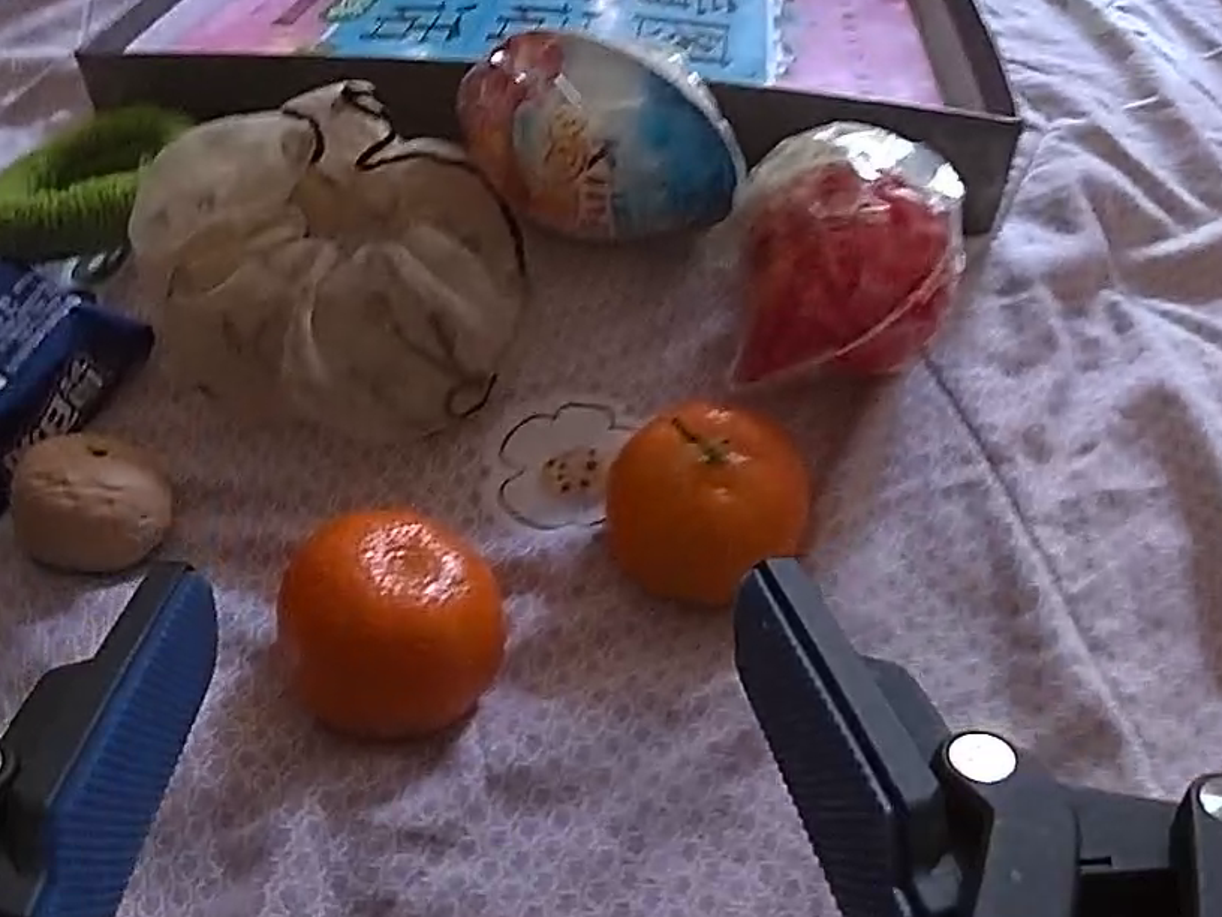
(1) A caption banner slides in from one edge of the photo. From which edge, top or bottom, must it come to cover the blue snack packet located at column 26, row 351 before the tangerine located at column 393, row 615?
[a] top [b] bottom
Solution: a
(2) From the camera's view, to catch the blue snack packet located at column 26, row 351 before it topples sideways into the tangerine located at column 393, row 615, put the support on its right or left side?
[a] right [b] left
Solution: a
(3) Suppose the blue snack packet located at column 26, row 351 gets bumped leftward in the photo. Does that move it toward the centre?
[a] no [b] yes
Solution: a
